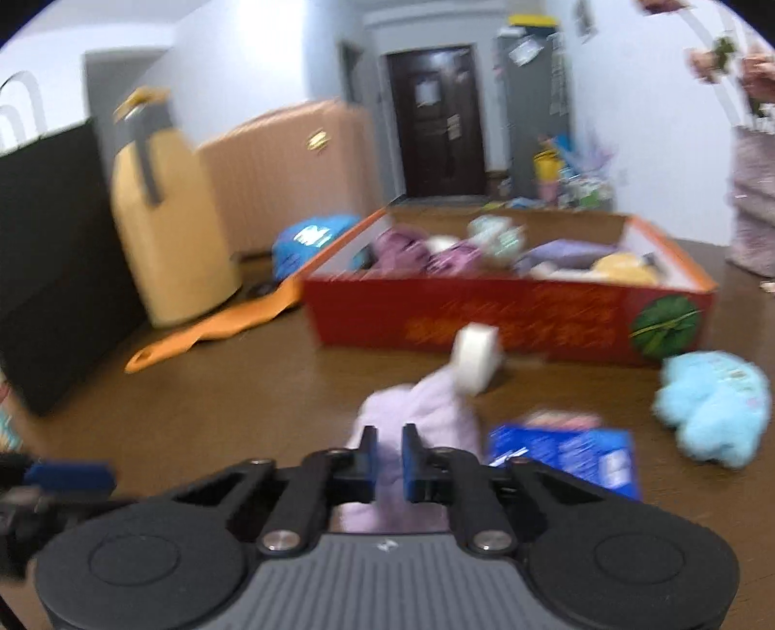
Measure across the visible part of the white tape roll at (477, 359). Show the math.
Physical size ≈ 4.8 cm
Edges: (469, 395), (484, 325)
Size in the image = √((484 - 469)² + (395 - 325)²) = 72 px
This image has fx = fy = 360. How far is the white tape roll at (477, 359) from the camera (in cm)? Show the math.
Distance = focal length × physical size / size in the image = 360 × 4.8 / 72 = 24.0 cm
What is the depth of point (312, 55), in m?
2.13
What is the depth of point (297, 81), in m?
2.11
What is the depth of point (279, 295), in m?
0.41
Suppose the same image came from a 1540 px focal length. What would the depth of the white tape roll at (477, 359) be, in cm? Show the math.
Distance = focal length × physical size / size in the image = 1540 × 4.8 / 72 = 102.7 cm
